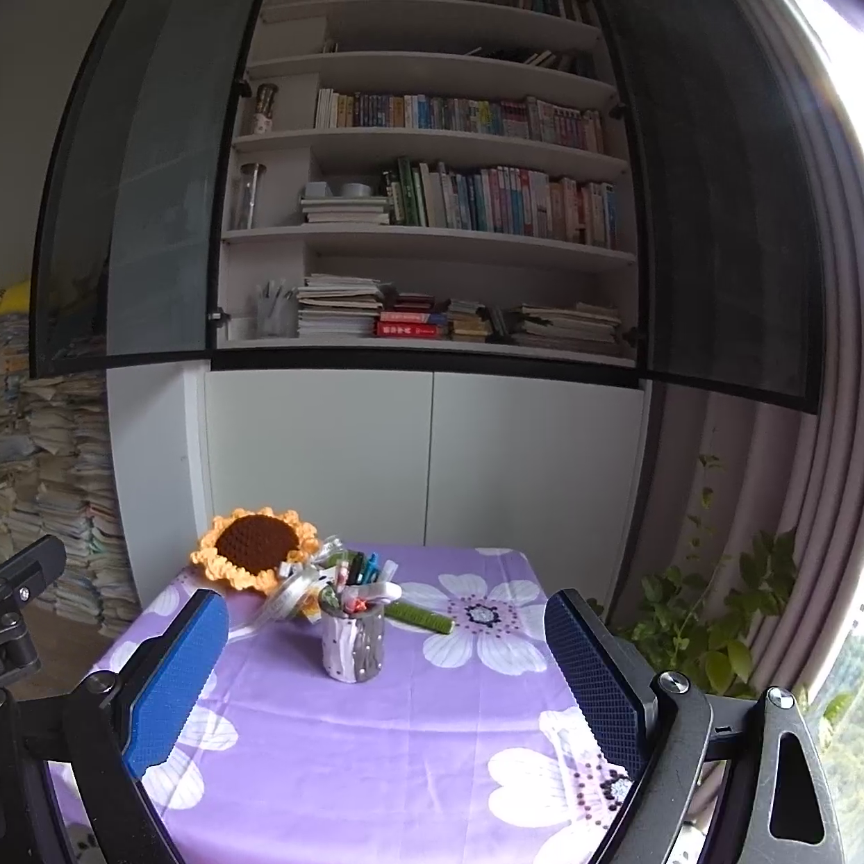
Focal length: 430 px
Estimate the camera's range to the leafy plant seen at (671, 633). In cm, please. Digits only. 58.2
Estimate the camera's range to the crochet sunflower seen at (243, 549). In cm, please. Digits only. 61.1
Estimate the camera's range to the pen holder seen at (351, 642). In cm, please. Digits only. 42.3
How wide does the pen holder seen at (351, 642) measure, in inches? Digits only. 2.6
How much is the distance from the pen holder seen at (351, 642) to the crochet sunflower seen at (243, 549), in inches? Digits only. 10.5
